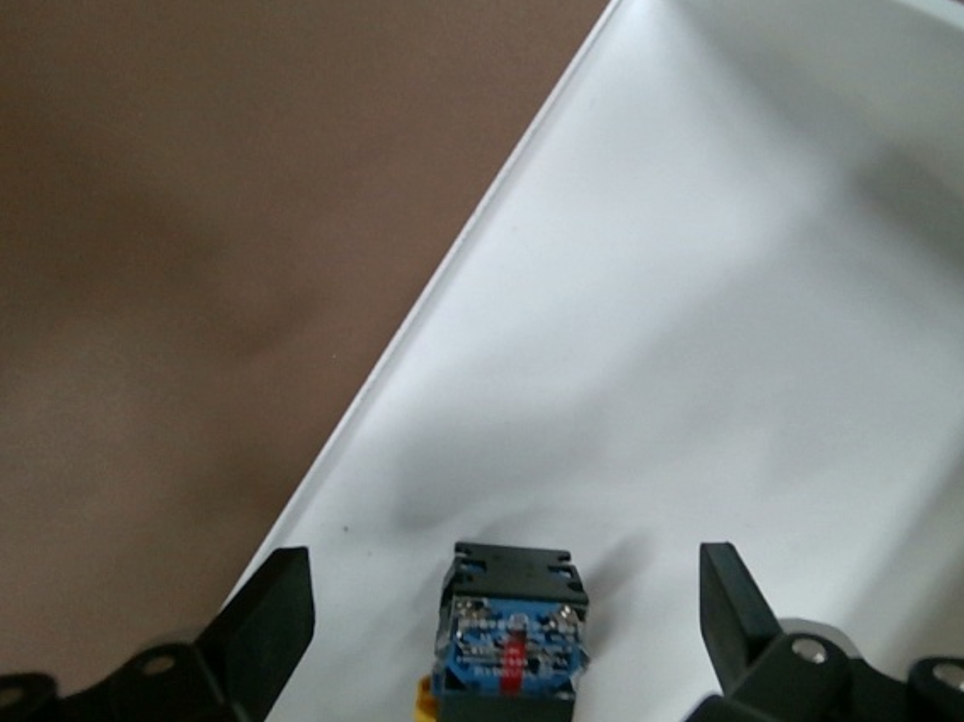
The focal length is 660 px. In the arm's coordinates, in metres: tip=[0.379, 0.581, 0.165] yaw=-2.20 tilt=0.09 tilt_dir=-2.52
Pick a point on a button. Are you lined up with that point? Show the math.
Button: at (511, 629)
Where the gripper would land: (505, 555)
Error right in the image ≈ 0.001 m
Error up in the image ≈ -0.012 m
Image right, in the arm's axes = (cos(yaw), sin(yaw)) = (cos(-2.20), sin(-2.20)) = (-0.589, -0.808)
Image up, in the arm's axes = (-sin(yaw), cos(yaw)) = (0.808, -0.589)
Move = error right × image right + error up × image up = 0.001 × (-0.589, -0.808) + (-0.012) × (0.808, -0.589) = (-0.010, 0.006) m
Target = tip + move = (0.379, 0.581) + (-0.010, 0.006) = (0.369, 0.587) m
Length of the move = √((-0.010)² + 0.006²) = 0.012 m
Lined up (within 0.02 m)? 0.012 < 0.02, so yes
